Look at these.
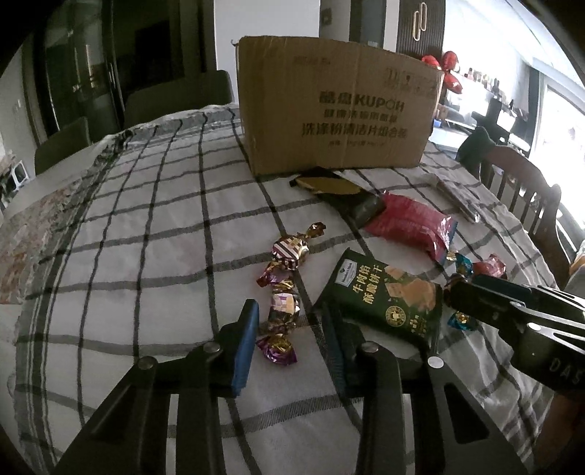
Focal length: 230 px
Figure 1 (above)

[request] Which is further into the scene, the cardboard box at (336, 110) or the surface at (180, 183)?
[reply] surface at (180, 183)
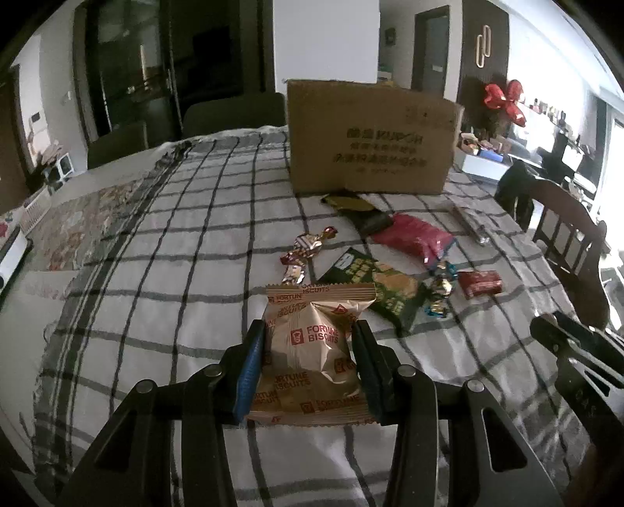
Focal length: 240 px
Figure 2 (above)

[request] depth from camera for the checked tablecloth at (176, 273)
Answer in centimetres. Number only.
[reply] 21.3
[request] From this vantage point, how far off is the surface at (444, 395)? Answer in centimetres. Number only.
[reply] 6.2
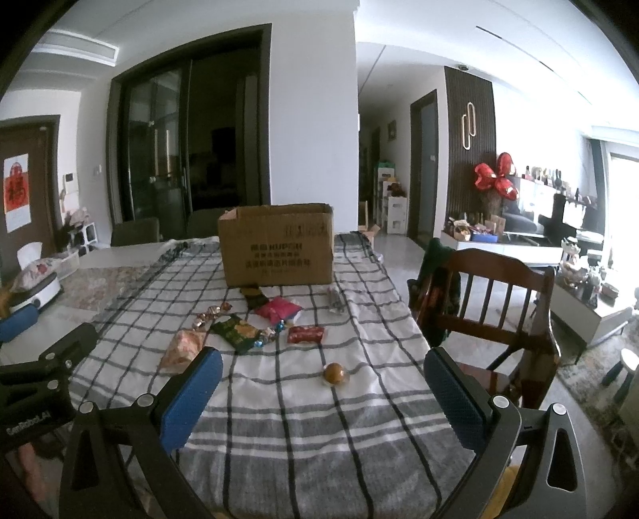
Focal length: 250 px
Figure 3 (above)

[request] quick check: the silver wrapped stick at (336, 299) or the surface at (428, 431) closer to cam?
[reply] surface at (428, 431)
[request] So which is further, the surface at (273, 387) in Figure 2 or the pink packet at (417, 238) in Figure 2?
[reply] pink packet at (417, 238) in Figure 2
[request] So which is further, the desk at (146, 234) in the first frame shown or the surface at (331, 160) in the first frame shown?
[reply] surface at (331, 160) in the first frame shown
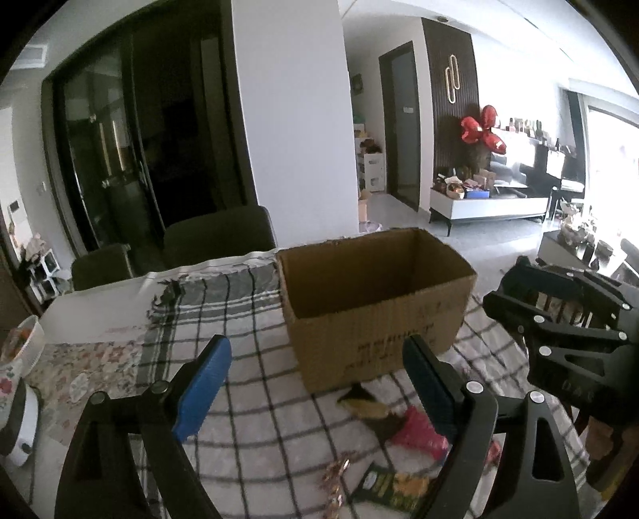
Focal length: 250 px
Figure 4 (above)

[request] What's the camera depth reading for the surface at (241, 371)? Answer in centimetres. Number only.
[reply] 34.7
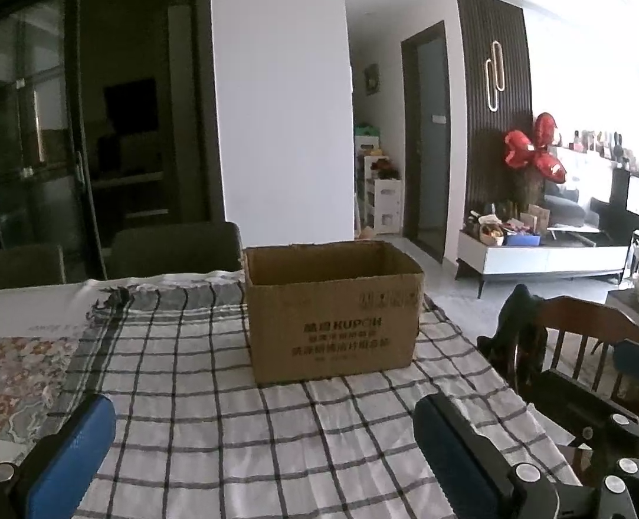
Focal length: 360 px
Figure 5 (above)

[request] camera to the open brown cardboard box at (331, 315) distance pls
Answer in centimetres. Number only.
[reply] 44.5
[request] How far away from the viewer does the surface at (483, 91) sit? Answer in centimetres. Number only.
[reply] 230.1
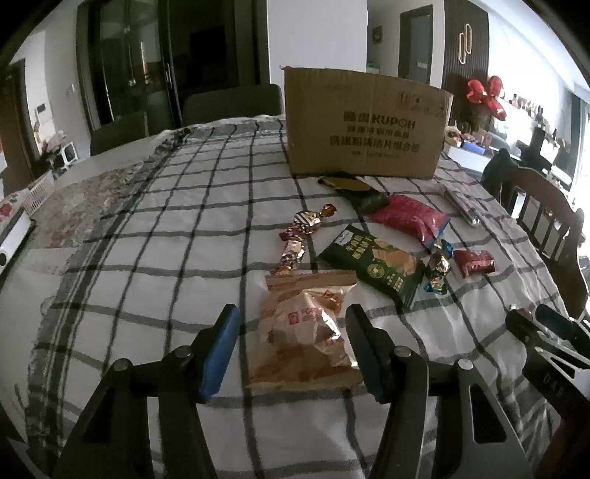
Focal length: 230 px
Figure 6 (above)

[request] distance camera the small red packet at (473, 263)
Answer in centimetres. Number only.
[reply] 16.0
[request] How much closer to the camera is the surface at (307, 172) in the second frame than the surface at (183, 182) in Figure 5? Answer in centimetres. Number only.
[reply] 136.5
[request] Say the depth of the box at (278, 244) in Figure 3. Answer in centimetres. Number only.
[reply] 46.8
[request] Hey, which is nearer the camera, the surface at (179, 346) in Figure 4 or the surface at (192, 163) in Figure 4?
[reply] surface at (179, 346) in Figure 4
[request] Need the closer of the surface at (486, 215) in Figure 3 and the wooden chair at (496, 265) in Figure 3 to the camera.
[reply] wooden chair at (496, 265) in Figure 3
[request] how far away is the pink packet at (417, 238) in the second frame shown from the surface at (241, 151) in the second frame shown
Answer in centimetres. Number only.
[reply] 41.2
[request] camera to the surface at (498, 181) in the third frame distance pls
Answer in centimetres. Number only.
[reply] 195.3
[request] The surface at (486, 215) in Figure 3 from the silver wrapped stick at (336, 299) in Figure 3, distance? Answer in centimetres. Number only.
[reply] 264.4
